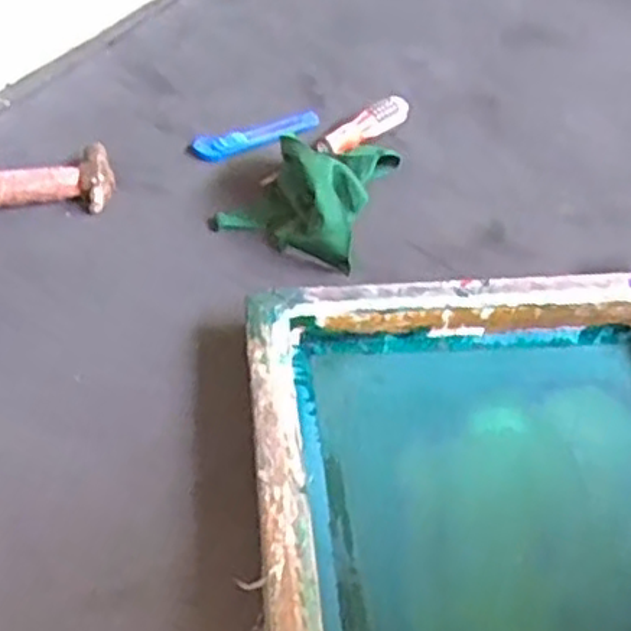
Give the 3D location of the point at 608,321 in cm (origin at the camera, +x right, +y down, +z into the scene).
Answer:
(22.6, 0.5, 68.2)

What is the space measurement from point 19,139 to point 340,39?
14.52 inches

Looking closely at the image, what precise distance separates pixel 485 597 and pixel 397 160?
0.42 m

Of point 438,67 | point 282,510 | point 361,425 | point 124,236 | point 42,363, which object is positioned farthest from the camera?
point 438,67

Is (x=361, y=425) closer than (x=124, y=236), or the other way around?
(x=361, y=425)

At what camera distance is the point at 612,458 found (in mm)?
618

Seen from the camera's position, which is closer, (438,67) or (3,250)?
(3,250)

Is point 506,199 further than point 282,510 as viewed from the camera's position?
Yes

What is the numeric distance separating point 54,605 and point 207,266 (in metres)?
0.31

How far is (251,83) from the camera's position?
94.6cm

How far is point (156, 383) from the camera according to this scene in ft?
2.15

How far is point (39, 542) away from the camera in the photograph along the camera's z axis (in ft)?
1.89

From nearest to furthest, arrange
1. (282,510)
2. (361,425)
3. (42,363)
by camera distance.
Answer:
(282,510), (361,425), (42,363)

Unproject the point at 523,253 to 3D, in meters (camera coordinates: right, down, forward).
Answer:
(0.180, -0.054, 0.763)

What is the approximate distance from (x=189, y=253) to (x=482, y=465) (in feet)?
1.03

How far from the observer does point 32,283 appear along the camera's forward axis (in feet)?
2.43

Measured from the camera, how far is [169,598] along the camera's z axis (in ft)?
1.84

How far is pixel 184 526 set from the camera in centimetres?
58.7

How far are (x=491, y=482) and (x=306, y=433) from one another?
13.4cm

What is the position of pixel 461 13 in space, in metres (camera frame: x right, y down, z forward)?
(0.165, -0.344, 1.004)

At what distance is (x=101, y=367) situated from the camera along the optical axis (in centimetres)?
68.3

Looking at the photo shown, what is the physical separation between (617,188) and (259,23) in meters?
0.44

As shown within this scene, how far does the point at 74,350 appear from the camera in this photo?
70.5cm
